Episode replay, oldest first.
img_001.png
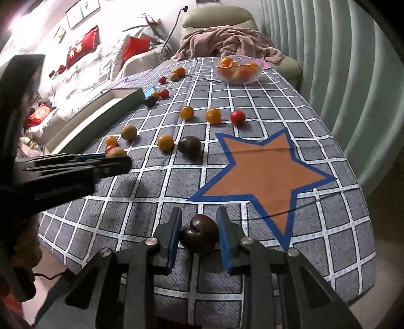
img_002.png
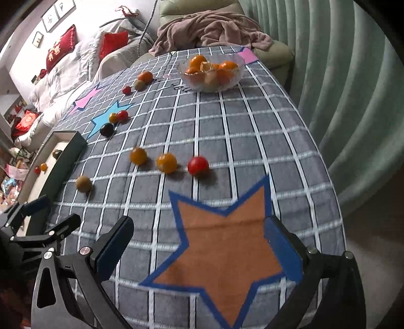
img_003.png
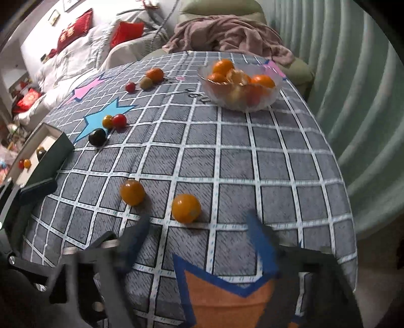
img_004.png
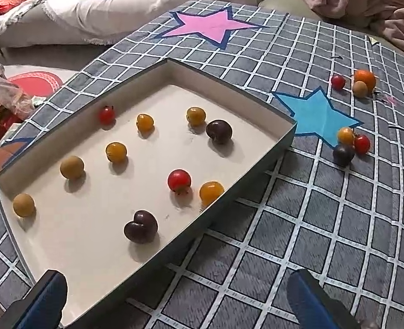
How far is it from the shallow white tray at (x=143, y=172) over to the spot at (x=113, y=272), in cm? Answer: 10.8 centimeters
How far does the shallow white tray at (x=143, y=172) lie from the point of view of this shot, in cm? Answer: 27.1 centimeters
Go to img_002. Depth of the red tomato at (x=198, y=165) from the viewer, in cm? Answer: 15.4 centimeters
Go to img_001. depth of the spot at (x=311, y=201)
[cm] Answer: 12.1 centimeters
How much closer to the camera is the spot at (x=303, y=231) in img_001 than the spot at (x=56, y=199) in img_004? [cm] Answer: 14.9 centimeters
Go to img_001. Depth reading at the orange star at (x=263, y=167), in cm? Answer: 15.7 centimeters
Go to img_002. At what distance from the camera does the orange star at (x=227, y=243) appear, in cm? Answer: 12.6 centimeters
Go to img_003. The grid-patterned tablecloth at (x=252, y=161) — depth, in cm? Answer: 15.4 centimeters
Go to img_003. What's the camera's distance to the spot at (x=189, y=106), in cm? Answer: 21.7 centimeters
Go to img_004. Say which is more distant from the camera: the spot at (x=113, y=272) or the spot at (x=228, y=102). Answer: the spot at (x=228, y=102)
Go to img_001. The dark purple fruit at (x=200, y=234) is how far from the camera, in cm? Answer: 10.1 centimeters
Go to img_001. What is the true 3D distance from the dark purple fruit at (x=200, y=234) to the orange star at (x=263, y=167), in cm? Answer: 10.1 centimeters
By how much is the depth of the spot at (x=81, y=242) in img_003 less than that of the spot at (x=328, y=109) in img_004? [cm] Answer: 21.9 centimeters
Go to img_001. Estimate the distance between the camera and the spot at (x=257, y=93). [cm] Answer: 27.1 centimeters
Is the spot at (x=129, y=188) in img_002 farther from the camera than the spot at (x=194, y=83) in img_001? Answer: no
